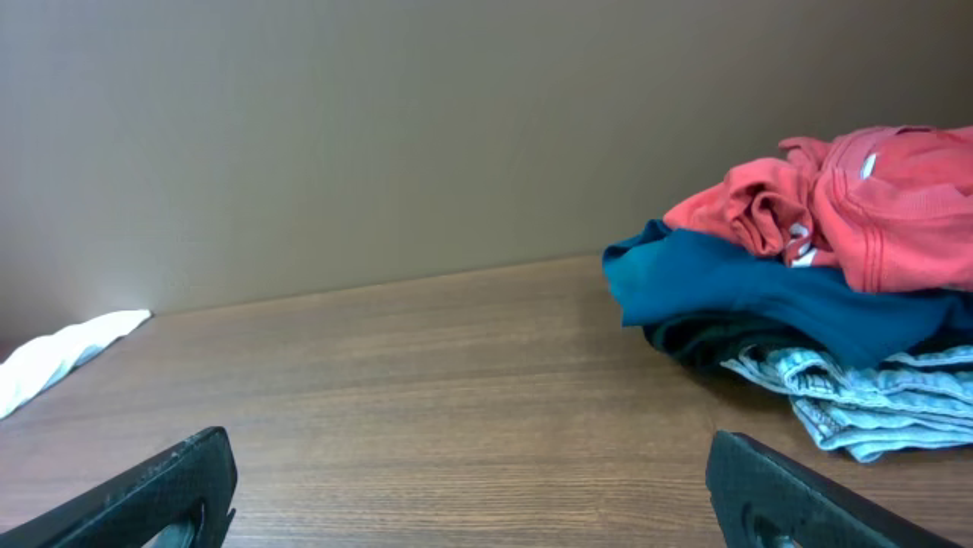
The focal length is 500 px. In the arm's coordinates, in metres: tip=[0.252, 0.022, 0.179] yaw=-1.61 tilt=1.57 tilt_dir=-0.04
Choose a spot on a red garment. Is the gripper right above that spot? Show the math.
Red garment: at (856, 206)
Going straight down, the gripper lands: below the image
Offset right in the image ~ 0.224 m
Offset up in the image ~ 0.225 m
Image right, in the arm's axes = (cos(yaw), sin(yaw)) = (cos(-1.61), sin(-1.61)) = (-0.039, -0.999)
Image up, in the arm's axes = (-sin(yaw), cos(yaw)) = (0.999, -0.039)
Move = offset right * image right + offset up * image up = 0.224 * (-0.039, -0.999) + 0.225 * (0.999, -0.039) = (0.216, -0.233) m
Goal = tip + move = (0.252, 0.022) + (0.216, -0.233) = (0.468, -0.211) m
Distance to move = sqrt(0.216**2 + (-0.233)**2) = 0.318 m
Lined up (within 0.02 m)? 0.318 >= 0.02, so no
